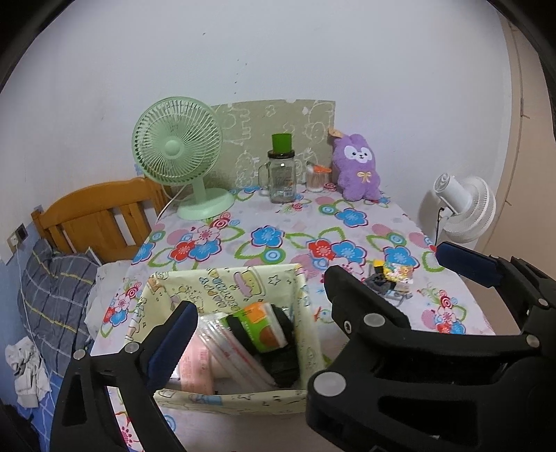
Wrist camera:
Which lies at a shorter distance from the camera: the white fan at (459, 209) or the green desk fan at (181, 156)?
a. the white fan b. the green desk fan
b. the green desk fan
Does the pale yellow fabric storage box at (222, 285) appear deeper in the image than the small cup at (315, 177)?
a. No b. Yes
a. No
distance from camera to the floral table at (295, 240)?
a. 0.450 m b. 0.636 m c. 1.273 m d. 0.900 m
a. 0.450 m
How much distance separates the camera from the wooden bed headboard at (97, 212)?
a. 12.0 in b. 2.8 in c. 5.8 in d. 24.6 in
d. 24.6 in
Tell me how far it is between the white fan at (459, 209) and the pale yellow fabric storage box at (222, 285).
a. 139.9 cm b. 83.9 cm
b. 83.9 cm
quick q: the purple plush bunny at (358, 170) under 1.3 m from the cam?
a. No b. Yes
b. Yes
